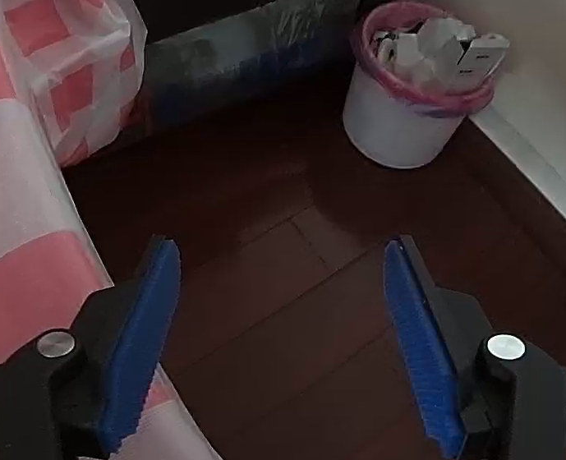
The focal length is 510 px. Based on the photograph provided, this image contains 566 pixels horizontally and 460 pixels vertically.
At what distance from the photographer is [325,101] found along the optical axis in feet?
3.133

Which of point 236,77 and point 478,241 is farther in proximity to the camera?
point 478,241

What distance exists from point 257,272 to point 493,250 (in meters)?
0.426

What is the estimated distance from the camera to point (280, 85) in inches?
33.17

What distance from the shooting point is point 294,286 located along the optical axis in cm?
78.1

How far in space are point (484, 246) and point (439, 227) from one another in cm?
9.3

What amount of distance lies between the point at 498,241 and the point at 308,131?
407 mm

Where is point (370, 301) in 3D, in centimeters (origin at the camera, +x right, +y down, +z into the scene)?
(13.7, 11.4, 79.0)

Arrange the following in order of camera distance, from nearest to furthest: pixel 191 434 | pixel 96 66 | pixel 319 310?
pixel 191 434 < pixel 96 66 < pixel 319 310

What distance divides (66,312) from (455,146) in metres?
0.946

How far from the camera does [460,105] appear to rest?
722mm

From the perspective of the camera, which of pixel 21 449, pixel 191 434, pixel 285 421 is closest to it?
pixel 21 449

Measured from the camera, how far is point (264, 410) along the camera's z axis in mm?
690

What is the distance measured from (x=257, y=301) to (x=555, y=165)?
1.920ft

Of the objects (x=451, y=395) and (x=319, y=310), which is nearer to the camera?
(x=451, y=395)

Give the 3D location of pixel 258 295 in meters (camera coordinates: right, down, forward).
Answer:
(-0.037, 0.099, 0.766)

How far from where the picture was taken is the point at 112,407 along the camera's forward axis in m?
0.069

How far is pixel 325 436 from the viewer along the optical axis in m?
0.684

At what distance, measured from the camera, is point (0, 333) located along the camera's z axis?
0.120m

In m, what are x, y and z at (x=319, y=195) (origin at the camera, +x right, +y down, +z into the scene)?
(0.063, -0.057, 0.862)

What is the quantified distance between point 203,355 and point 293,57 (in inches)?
19.30

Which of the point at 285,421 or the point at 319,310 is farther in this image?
the point at 319,310

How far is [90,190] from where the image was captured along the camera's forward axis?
0.796 metres
